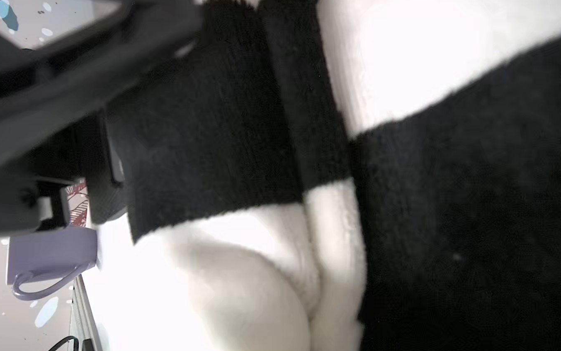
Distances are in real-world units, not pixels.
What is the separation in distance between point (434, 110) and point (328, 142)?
0.026 meters

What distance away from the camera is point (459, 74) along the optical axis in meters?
0.066

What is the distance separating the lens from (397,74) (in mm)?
76

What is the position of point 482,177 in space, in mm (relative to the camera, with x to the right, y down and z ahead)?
(44, 1, 64)

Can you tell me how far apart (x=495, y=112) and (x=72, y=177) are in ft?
0.487

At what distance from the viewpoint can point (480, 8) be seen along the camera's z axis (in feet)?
0.213

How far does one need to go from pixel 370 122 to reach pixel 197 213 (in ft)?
0.179

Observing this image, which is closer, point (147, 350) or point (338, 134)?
point (338, 134)

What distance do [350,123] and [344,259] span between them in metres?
0.037

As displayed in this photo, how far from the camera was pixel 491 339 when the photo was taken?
0.220ft

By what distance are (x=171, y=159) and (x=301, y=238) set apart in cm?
4.4

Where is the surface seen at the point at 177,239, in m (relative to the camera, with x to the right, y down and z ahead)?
(-0.030, 0.018, 0.079)

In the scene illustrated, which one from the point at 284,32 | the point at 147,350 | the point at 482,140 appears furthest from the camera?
the point at 147,350

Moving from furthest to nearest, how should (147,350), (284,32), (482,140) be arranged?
1. (147,350)
2. (284,32)
3. (482,140)

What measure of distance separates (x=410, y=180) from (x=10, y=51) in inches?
4.27

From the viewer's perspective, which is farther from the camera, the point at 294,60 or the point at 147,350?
the point at 147,350

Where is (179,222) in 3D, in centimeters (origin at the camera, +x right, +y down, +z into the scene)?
(-3.0, 1.3, 8.0)

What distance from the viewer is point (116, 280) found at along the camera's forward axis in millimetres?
333

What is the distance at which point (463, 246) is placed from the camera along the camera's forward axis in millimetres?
68

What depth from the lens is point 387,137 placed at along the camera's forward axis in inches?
3.09

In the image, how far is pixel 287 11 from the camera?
84 mm

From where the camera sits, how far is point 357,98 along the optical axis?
0.274ft

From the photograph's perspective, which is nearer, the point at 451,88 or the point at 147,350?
the point at 451,88
